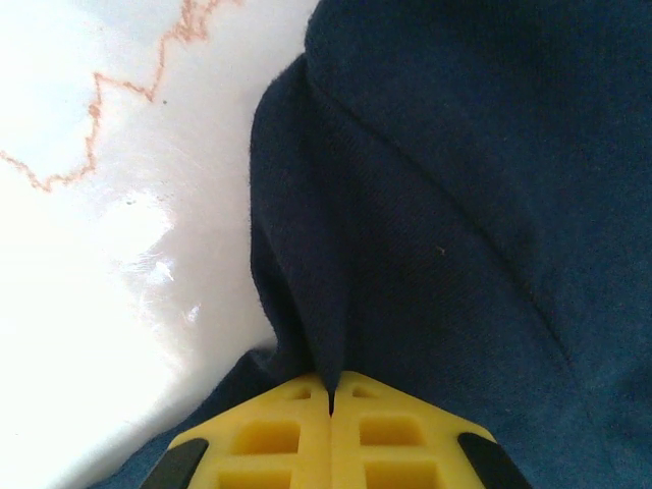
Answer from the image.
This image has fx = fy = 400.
Q1. How far apart are pixel [203, 151] and pixel [598, 59] in real space, point to point in centimetres?
A1. 8.0 centimetres

Q2. Pixel [473, 108] is how far from the camera in centimetres?
A2. 7.9 centimetres

Q3. Not the pixel distance, the real one: how far is pixel [250, 217] from pixel [473, 108] in centimetres?
A3. 5.0 centimetres

Q4. Find the depth of pixel [490, 426]. In centimetres, please.
A4. 10.1 centimetres

Q5. How far from the camera would you say pixel [203, 151] is in centimetres?
A5. 7.9 centimetres

Q6. 4 centimetres — is pixel [250, 217] closer than that to the camera? Reply YES or NO.
A6. NO

Q7. Please estimate how far pixel [558, 280] lies from pixel [490, 426]. In centimetres, please.
A7. 4.1 centimetres

